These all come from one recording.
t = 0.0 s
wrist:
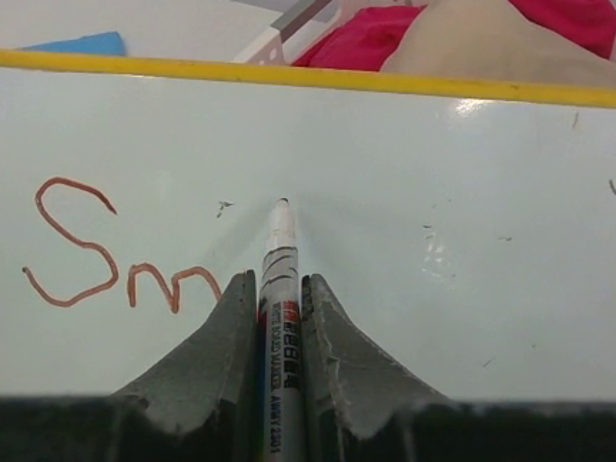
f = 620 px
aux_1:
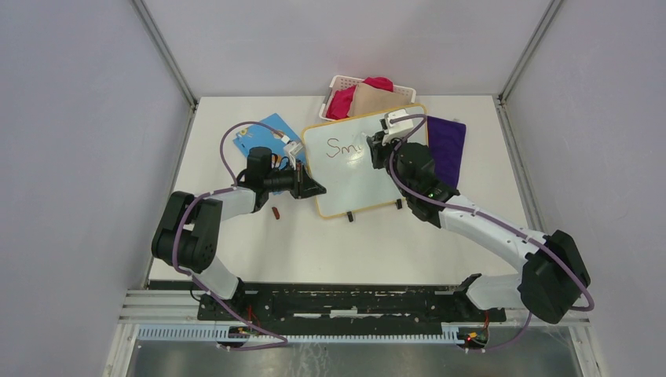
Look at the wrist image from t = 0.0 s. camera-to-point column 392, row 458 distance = 1.6 inches
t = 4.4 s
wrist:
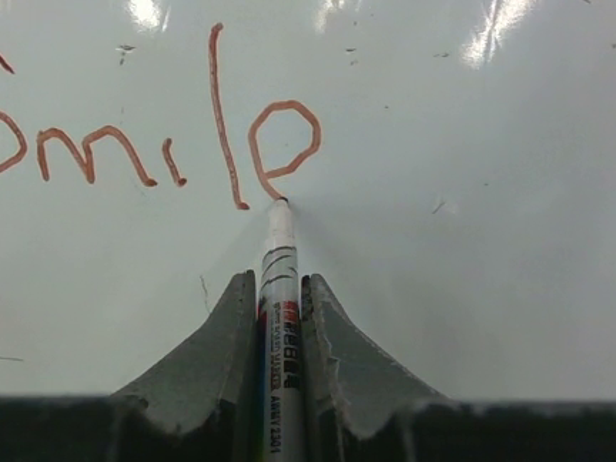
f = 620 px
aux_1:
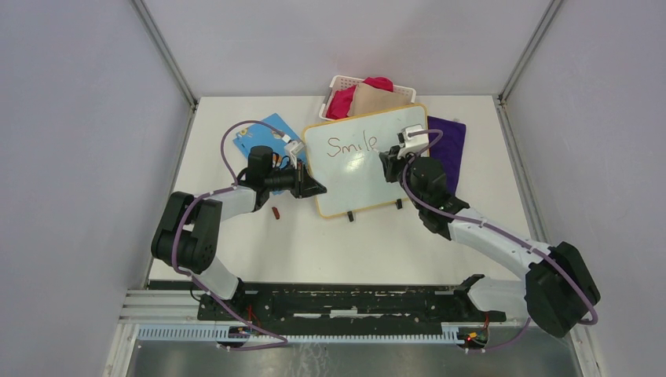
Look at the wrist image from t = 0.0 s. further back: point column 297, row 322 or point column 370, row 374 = point column 297, row 322
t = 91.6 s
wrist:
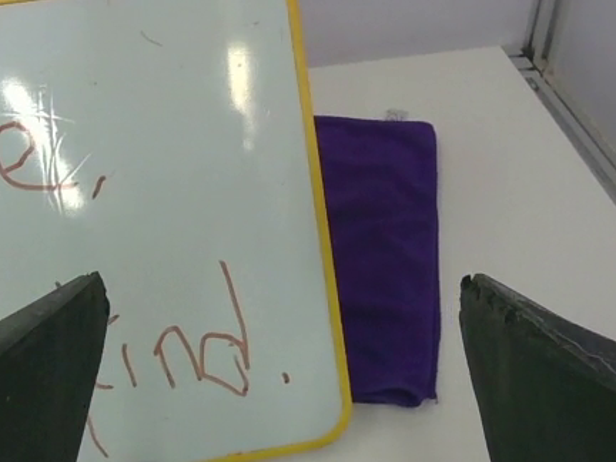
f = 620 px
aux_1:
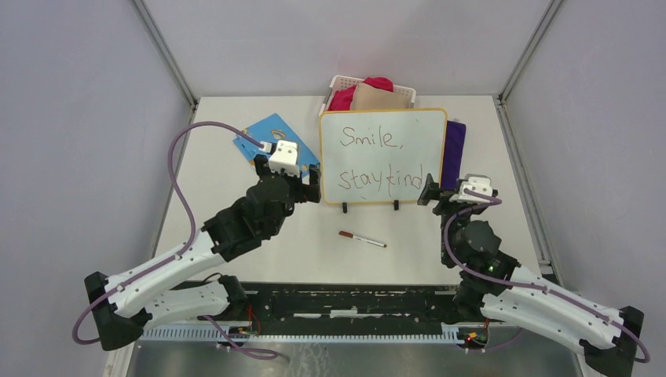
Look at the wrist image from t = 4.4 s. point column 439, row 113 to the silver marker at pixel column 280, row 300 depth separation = 2.4 inches
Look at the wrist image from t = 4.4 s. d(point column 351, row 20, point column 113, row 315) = 5.5 inches
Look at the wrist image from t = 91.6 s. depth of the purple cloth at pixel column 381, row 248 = 19.3 inches
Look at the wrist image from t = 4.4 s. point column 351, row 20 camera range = 7.3 inches
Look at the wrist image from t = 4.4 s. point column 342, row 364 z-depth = 3.5 inches
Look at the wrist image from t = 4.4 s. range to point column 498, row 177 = 7.7 inches
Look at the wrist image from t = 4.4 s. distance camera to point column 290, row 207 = 8.2 inches
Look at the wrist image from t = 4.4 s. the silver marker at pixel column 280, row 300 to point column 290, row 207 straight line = 3.2 inches
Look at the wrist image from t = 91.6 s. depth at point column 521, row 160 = 22.6 inches
